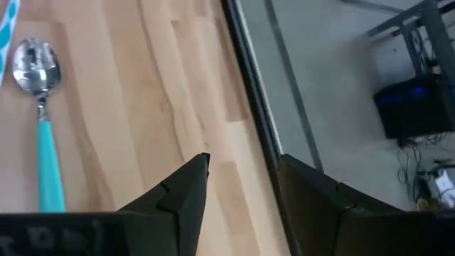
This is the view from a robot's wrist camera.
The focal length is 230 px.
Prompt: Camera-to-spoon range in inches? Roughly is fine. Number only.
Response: 9

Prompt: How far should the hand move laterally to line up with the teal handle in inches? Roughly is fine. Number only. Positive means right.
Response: -7

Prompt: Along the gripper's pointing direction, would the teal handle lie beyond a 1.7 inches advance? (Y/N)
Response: Y.

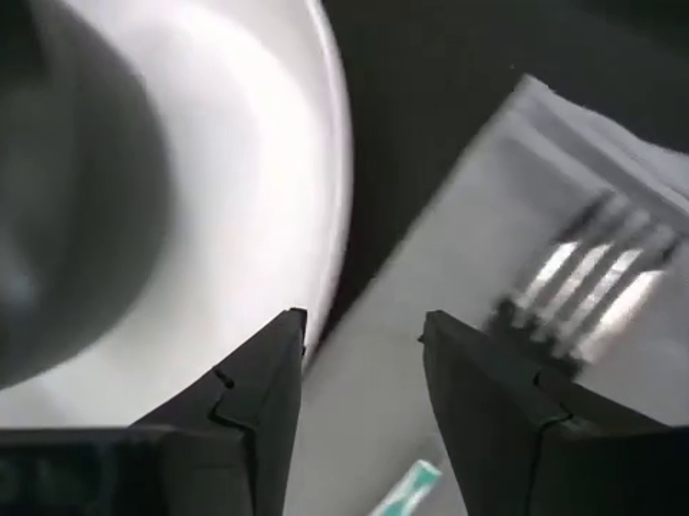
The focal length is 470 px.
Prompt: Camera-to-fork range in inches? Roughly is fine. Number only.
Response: 5

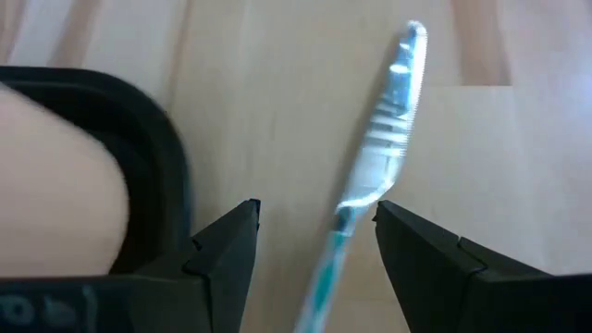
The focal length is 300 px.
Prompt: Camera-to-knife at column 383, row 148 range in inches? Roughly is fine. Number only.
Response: 5

